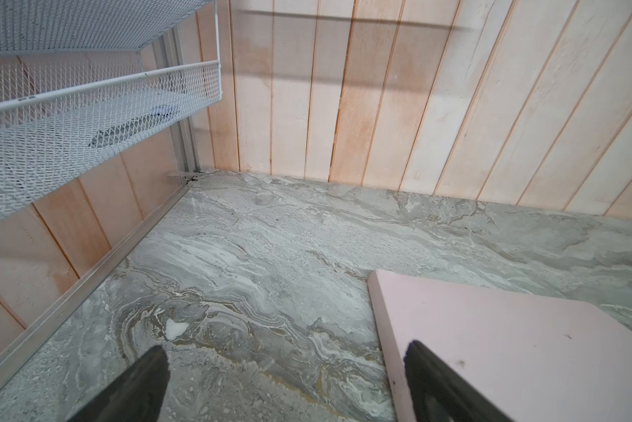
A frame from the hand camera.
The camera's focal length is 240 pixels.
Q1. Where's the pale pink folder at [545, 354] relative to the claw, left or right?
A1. right

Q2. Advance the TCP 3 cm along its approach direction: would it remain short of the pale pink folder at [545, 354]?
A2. Yes

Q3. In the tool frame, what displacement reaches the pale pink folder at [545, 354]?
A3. Right by 23.2 cm; down by 10.9 cm; forward by 7.6 cm

